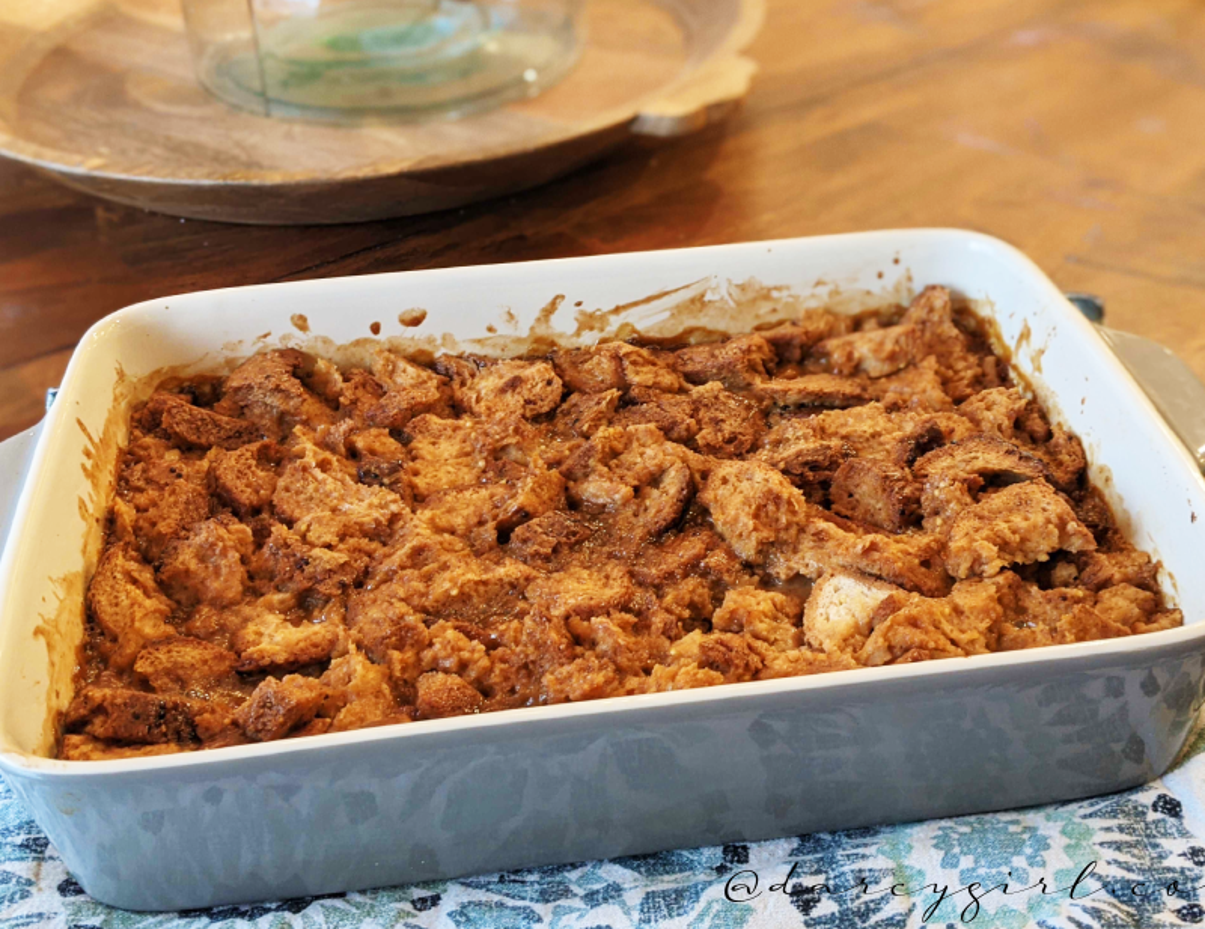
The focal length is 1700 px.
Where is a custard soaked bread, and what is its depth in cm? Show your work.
Position in the image: (588, 529)
Edge pixels: (91, 589), (1085, 484)
Span in the image = √((1085 − 91)² + (589 − 484)²) = 1000 px
True span ≈ 30.0 cm
Depth = focal length × true span ÷ span in the image = 1700 × 30.0 ÷ 1000 = 51.0 cm
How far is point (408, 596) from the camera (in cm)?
49.0
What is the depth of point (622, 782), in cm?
43.5
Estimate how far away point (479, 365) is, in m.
0.584
